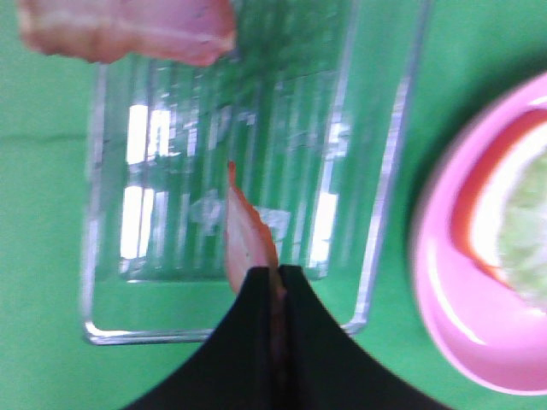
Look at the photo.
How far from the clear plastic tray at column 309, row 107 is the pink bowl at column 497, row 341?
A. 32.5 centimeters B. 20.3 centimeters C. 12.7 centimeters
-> B.
